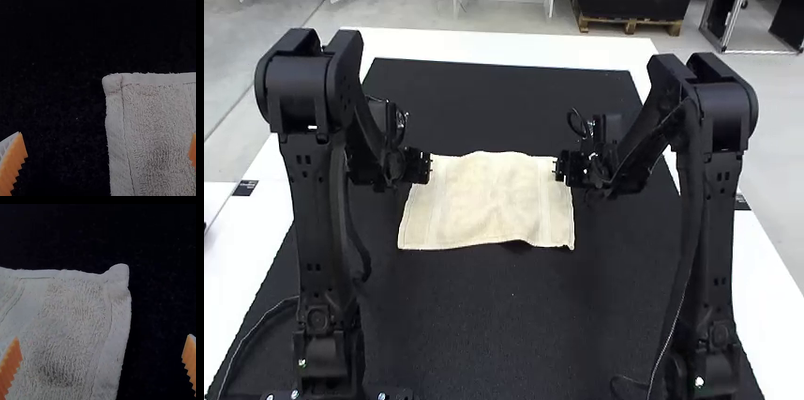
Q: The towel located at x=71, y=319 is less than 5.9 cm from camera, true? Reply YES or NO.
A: NO
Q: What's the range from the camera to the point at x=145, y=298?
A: 14.0 cm
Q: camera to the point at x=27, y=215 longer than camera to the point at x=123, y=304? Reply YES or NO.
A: YES
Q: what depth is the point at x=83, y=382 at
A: 11.5 cm
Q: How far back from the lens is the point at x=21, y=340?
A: 13.6 cm
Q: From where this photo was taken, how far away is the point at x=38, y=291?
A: 15.6 cm
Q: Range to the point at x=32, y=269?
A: 17.5 cm
